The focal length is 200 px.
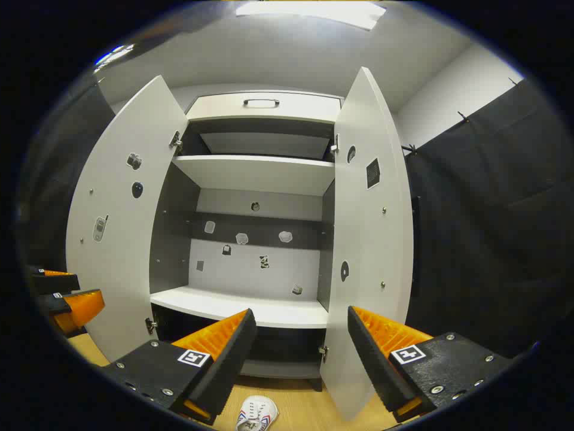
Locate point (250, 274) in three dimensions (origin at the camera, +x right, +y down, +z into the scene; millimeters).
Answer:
(-129, 229, 620)

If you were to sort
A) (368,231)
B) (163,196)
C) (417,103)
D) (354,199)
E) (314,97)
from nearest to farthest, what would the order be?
(368,231) → (354,199) → (163,196) → (314,97) → (417,103)

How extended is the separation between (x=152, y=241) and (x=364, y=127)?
57.0cm

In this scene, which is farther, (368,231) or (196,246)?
(196,246)

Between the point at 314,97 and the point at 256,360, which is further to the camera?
the point at 314,97

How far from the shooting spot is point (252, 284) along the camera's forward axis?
611 mm

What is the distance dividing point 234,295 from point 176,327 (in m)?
0.25

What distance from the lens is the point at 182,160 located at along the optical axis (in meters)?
0.49

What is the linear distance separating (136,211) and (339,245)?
0.47m

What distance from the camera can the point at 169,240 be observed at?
0.50 metres

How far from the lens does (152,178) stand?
1.295ft

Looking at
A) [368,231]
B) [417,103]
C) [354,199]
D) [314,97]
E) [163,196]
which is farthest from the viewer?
[417,103]

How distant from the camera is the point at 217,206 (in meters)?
0.68

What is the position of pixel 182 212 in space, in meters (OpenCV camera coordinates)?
(-0.354, -0.012, 0.578)

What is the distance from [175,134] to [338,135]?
480 millimetres

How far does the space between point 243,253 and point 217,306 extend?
0.25 m

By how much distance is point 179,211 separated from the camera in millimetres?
557

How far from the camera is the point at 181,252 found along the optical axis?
0.57m

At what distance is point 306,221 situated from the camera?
67.8 cm

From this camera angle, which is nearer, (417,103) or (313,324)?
(313,324)

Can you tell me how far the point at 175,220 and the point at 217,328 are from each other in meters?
0.53

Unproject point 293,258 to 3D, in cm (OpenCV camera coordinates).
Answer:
(2.3, 16.7, 64.0)

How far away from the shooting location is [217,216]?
67.0 cm
